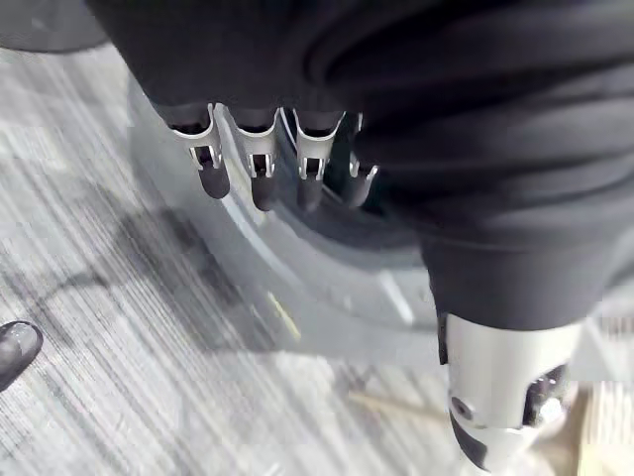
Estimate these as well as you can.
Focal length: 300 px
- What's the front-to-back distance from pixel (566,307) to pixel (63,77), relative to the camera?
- Something like 45.5 cm.
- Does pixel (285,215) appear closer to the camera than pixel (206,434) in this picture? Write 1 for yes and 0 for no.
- 1
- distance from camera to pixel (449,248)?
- It's about 7.3 cm away.
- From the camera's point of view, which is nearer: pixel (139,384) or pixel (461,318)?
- It looks like pixel (461,318) is nearer.
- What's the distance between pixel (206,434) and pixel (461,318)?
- It comes to 62.8 cm.
